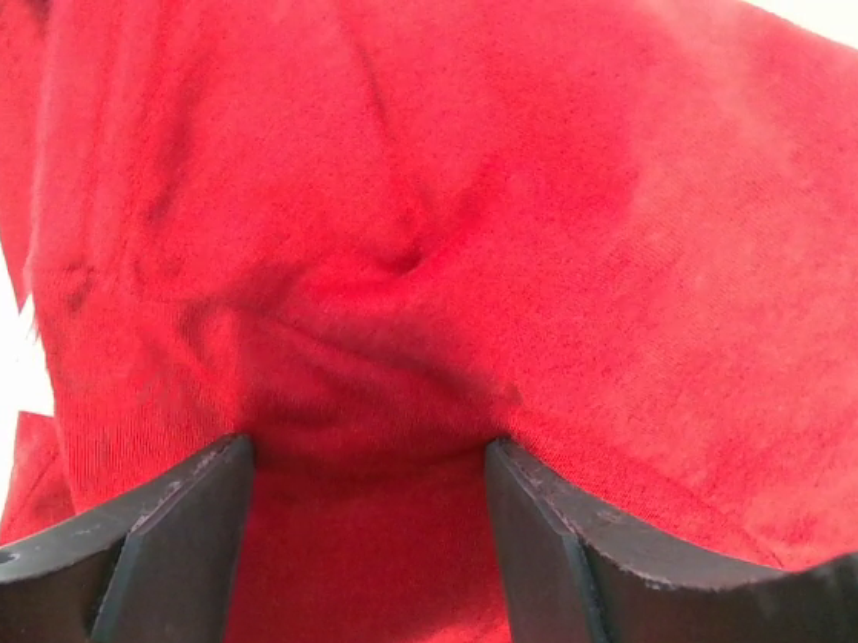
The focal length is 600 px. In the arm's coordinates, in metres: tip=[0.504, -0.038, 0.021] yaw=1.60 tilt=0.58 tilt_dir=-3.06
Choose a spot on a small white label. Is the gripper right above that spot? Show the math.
Small white label: pixel (36, 395)
Going straight down, the gripper lands at: (369, 442)
Error right in the picture ≈ -0.082 m
Error up in the picture ≈ 0.013 m
Picture right, in the arm's axes = (cos(yaw), sin(yaw)) = (cos(1.60), sin(1.60)) = (-0.029, 1.000)
Picture up, in the arm's axes = (-sin(yaw), cos(yaw)) = (-1.000, -0.029)
Move = error right * picture right + error up * picture up = -0.082 * (-0.029, 1.000) + 0.013 * (-1.000, -0.029) = (-0.011, -0.082) m
New position = tip + move = (0.504, -0.038) + (-0.011, -0.082) = (0.493, -0.120) m
Length of the move = sqrt((-0.011)^2 + (-0.082)^2) = 0.083 m
Lined up (within 0.02 m)? 0.083 >= 0.02, so no
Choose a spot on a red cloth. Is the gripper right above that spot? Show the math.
Red cloth: pixel (373, 237)
Going straight down, the gripper lands at: (369, 442)
Error right in the picture ≈ 0.002 m
Error up in the picture ≈ 0.050 m
Picture right, in the arm's axes = (cos(yaw), sin(yaw)) = (cos(1.60), sin(1.60)) = (-0.029, 1.000)
Picture up, in the arm's axes = (-sin(yaw), cos(yaw)) = (-1.000, -0.029)
Move = error right * picture right + error up * picture up = 0.002 * (-0.029, 1.000) + 0.050 * (-1.000, -0.029) = (-0.050, 0.001) m
New position = tip + move = (0.504, -0.038) + (-0.050, 0.001) = (0.454, -0.037) m
Length of the move = sqrt((-0.050)^2 + 0.001^2) = 0.050 m
Lined up (within 0.02 m)? 0.050 >= 0.02, so no
